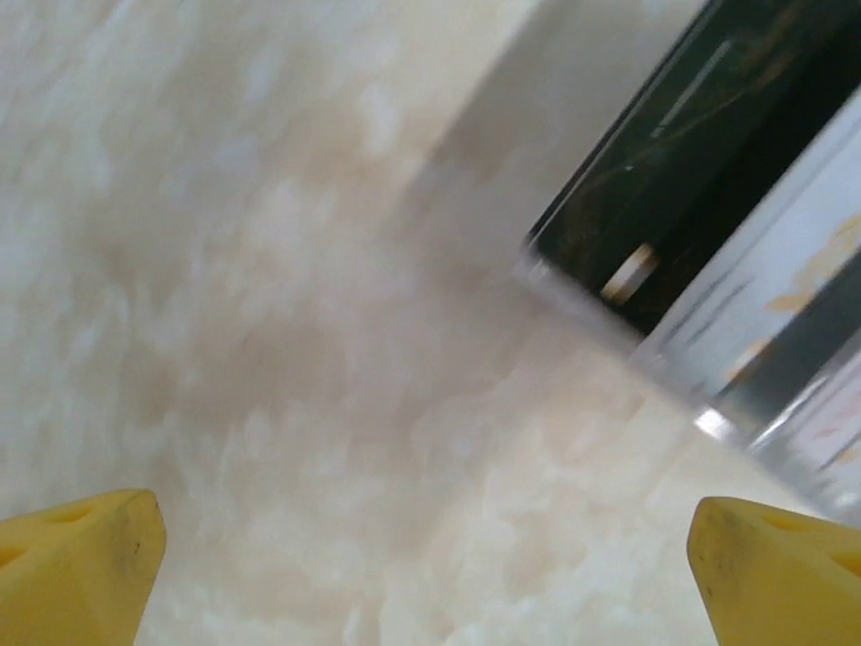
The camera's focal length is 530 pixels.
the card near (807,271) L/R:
Right.
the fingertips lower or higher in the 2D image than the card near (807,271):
Lower.
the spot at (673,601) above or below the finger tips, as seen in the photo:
Below.
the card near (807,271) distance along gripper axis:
4.3 centimeters.
